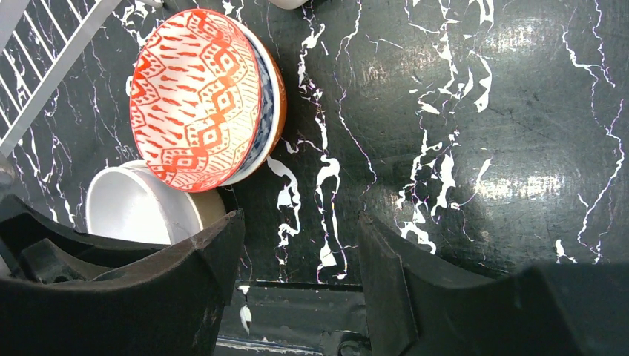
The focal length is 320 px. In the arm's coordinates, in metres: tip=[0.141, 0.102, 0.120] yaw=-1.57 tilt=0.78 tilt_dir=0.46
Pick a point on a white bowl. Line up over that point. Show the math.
White bowl: at (232, 179)
Spot straight below the gripper: (360, 178)
Offset right in the picture ≈ -0.070 m
Offset up in the picture ≈ 0.006 m
Picture right, in the arm's axes = (cos(yaw), sin(yaw)) = (cos(-1.57), sin(-1.57)) = (0.001, -1.000)
Picture up, in the arm's axes = (-sin(yaw), cos(yaw)) = (1.000, 0.001)
Move = offset right × picture right + offset up × picture up = -0.070 × (0.001, -1.000) + 0.006 × (1.000, 0.001) = (0.006, 0.070) m
Goal = tip + move = (0.141, 0.102) + (0.006, 0.070) = (0.147, 0.172) m
Length of the move = √(0.006² + 0.070²) = 0.070 m
Lined up already (within 0.02 m)? 0.070 ≥ 0.02, so no
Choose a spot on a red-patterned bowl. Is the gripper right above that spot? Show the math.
Red-patterned bowl: at (195, 85)
Spot straight below the gripper: (360, 178)
Offset right in the picture ≈ -0.128 m
Offset up in the picture ≈ 0.072 m
Picture right, in the arm's axes = (cos(yaw), sin(yaw)) = (cos(-1.57), sin(-1.57)) = (0.001, -1.000)
Picture up, in the arm's axes = (-sin(yaw), cos(yaw)) = (1.000, 0.001)
Move = offset right × picture right + offset up × picture up = -0.128 × (0.001, -1.000) + 0.072 × (1.000, 0.001) = (0.072, 0.128) m
Goal = tip + move = (0.141, 0.102) + (0.072, 0.128) = (0.213, 0.230) m
Length of the move = √(0.072² + 0.128²) = 0.147 m
Lined up (within 0.02 m)? 0.147 ≥ 0.02, so no
